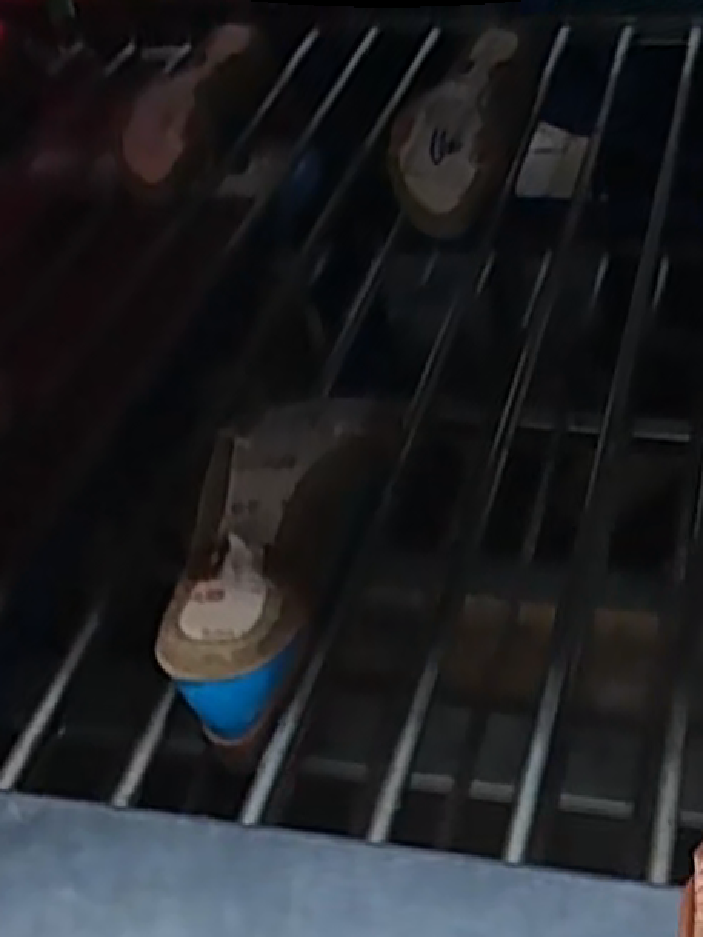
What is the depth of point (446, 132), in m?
0.946
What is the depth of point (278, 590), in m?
0.612
